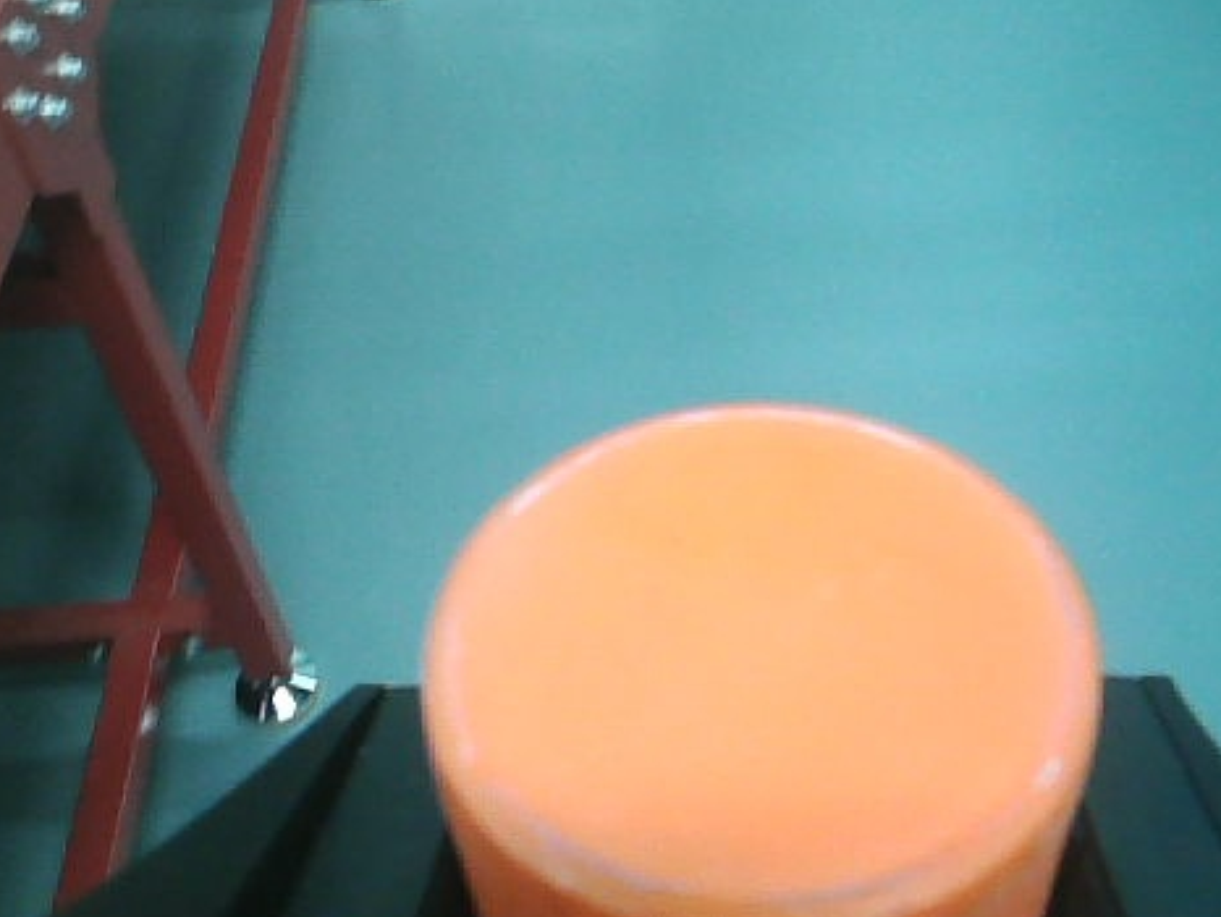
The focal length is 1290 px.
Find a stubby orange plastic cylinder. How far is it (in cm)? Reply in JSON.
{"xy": [758, 640], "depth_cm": 9.8}
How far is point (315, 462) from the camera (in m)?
1.471
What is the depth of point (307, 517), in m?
1.412
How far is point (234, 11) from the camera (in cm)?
215.4
